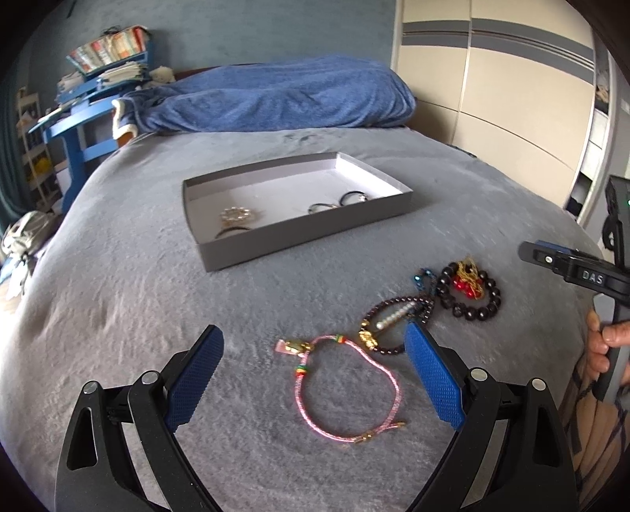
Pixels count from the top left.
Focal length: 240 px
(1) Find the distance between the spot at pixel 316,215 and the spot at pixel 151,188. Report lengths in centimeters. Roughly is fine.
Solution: My estimate is 36 cm.
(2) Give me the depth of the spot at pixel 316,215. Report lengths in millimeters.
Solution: The spot at pixel 316,215 sits about 251 mm away.
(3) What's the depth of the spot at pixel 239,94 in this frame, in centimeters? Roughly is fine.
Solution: 82 cm.
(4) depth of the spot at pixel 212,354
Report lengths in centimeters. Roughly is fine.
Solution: I'd say 10 cm.
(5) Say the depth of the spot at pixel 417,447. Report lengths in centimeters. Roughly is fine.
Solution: It's 11 cm away.
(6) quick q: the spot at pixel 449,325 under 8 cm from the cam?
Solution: No
